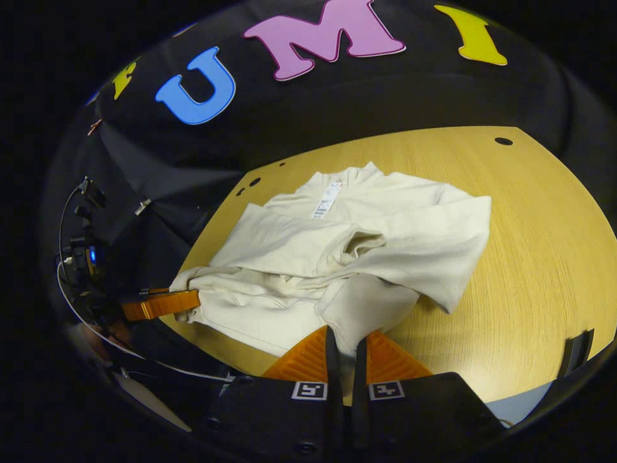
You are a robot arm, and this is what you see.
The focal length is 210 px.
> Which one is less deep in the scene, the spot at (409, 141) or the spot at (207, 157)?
The spot at (409, 141).
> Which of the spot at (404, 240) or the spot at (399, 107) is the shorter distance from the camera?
The spot at (404, 240).
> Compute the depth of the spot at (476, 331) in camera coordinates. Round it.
15 centimetres.
